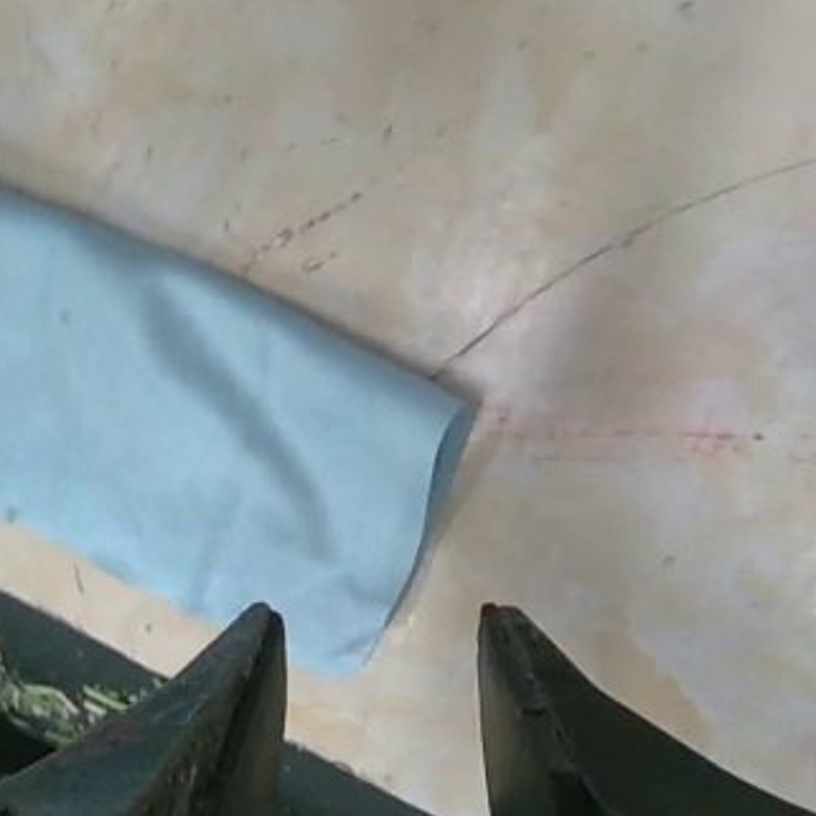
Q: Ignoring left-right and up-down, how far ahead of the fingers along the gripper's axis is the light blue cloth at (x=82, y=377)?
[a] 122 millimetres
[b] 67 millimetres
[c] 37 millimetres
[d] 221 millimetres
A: b
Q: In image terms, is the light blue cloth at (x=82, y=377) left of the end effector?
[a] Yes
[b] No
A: a
